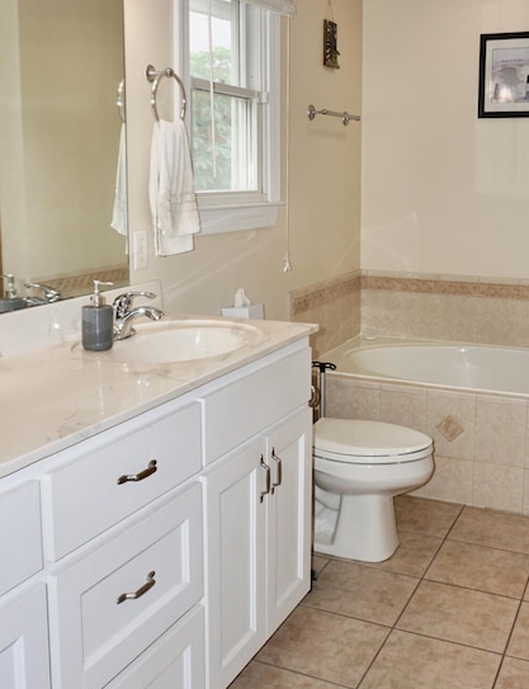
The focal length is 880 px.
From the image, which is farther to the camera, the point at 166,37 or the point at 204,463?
the point at 166,37

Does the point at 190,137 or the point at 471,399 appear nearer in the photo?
the point at 190,137

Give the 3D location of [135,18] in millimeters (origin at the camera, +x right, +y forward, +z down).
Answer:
(-361, 2457, -910)

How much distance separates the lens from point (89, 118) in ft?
7.70

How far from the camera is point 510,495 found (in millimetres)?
3386

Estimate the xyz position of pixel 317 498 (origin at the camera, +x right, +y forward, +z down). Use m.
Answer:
(0.19, 3.12, 0.55)

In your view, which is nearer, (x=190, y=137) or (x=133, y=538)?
(x=133, y=538)

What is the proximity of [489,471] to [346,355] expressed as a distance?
35.6 inches

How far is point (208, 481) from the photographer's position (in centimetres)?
190

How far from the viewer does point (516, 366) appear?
4.04m

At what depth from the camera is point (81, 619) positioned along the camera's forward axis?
149cm

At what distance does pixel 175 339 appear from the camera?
241 cm

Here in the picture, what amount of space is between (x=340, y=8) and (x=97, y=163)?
199cm

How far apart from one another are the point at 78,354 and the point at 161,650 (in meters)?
0.72

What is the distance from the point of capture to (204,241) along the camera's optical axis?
2913mm

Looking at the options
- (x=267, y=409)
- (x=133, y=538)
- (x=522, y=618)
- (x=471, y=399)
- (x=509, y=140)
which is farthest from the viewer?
(x=509, y=140)

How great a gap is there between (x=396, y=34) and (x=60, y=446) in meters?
3.37

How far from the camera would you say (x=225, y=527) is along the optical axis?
6.57 feet

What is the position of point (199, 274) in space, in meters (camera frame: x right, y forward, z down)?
(-0.21, 2.89, -0.23)

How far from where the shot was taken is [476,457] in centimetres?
342

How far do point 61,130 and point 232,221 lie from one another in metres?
0.89

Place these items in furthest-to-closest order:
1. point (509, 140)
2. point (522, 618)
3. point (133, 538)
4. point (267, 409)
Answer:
1. point (509, 140)
2. point (522, 618)
3. point (267, 409)
4. point (133, 538)

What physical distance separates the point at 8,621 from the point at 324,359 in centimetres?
274
